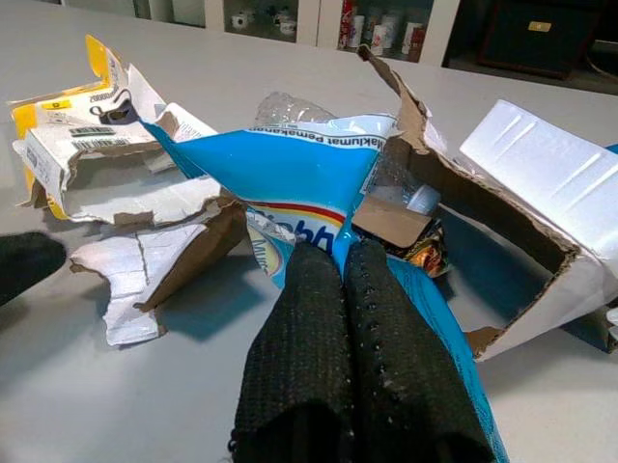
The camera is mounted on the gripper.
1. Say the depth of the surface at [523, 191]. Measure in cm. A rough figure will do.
18
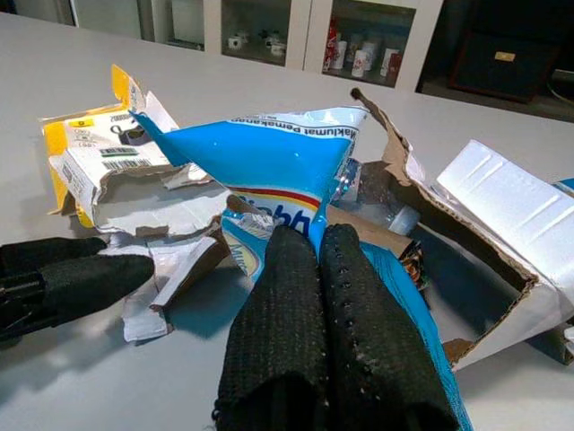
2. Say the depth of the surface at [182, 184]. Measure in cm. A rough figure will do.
27
